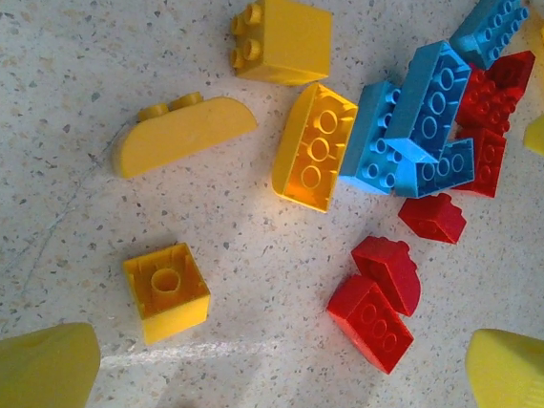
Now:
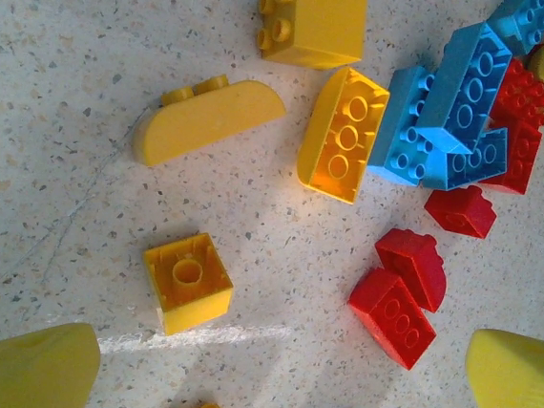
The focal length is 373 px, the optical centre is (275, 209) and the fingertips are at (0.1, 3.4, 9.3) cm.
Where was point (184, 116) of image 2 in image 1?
[160, 131]
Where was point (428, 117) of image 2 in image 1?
[395, 128]
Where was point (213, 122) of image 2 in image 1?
[188, 136]
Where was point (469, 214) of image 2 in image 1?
[440, 221]
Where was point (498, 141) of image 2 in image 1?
[465, 151]
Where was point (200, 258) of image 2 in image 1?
[178, 267]
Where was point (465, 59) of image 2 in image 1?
[427, 75]
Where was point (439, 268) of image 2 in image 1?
[413, 274]
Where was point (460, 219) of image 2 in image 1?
[432, 225]
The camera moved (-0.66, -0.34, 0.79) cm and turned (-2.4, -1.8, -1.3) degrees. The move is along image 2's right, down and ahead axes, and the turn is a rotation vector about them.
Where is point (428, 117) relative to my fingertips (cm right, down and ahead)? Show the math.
Match in image 1: (395, 128)
Lens distortion: small
Without the rotation = (395, 128) rotated by (2.4, 1.8, 1.3) degrees = (411, 113)
Disparity in x = 411 - 428 = -17 px
Pixels from centre = 411 - 275 = 136 px
Depth = (focal length · move right - pixels from centre · move ahead) / disparity = (373 · (-0.66) - 136 · 0.79) / (-17) = (-246.18 - 107.44) / (-17) = -353.62 / (-17) = 20.8 cm
Right of the camera = (x - centre x) · depth / focal length = (428 - 275) · 20.8 / 373 = 8.5 cm
Down from the camera = (y - centre y) · depth / focal length = (117 - 209) · 20.8 / 373 = -5.1 cm
From the fingertips = (right, down, depth) - fingertips = (8.5, -5.1, 20.8) - (0.1, 3.4, 9.3) = (8.4, -8.5, 11.5) cm
Between the fingers? no
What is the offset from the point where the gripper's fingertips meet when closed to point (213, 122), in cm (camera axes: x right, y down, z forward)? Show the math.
Match in image 1: (188, 136)
Lens distortion: small
Without the rotation = (188, 136) rotated by (2.4, 1.8, 1.3) degrees = (201, 118)
Disparity in x = 201 - 213 = -12 px
Pixels from centre = 201 - 275 = -74 px
Depth = (focal length · move right - pixels from centre · move ahead) / disparity = (373 · (-0.66) - (-74) · 0.79) / (-12) = (-246.18 - (-58.46)) / (-12) = -187.72 / (-12) = 15.6 cm
Right of the camera = (x - centre x) · depth / focal length = (213 - 275) · 15.6 / 373 = -2.6 cm
Down from the camera = (y - centre y) · depth / focal length = (122 - 209) · 15.6 / 373 = -3.6 cm
From the fingertips = (right, down, depth) - fingertips = (-2.6, -3.6, 15.6) - (0.1, 3.4, 9.3) = (-2.7, -7.0, 6.3) cm
Between the fingers? no
